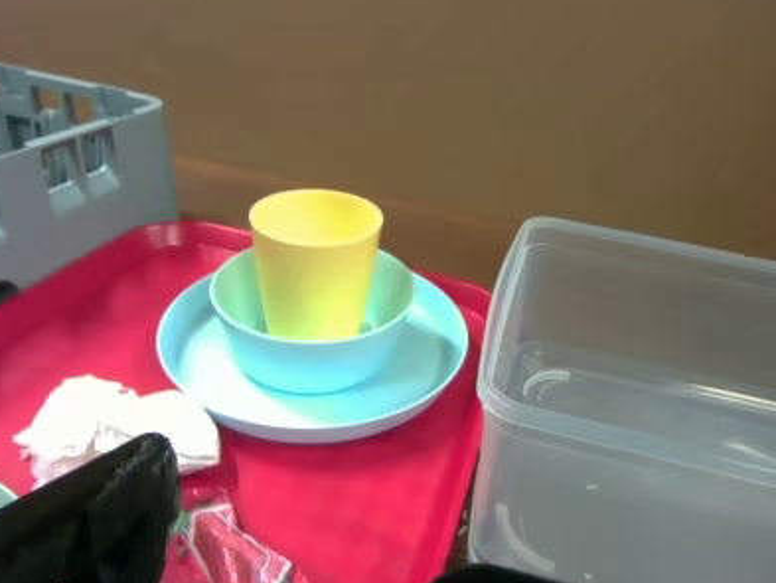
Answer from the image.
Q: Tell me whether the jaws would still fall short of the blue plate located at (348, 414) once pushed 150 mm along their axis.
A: Yes
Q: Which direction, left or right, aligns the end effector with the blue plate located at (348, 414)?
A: left
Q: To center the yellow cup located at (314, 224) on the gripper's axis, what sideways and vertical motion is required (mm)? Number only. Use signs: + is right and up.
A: [-104, -84]
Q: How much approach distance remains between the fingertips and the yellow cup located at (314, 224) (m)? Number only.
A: 0.278
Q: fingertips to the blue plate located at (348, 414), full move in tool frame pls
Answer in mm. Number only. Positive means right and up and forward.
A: [-75, -162, 202]
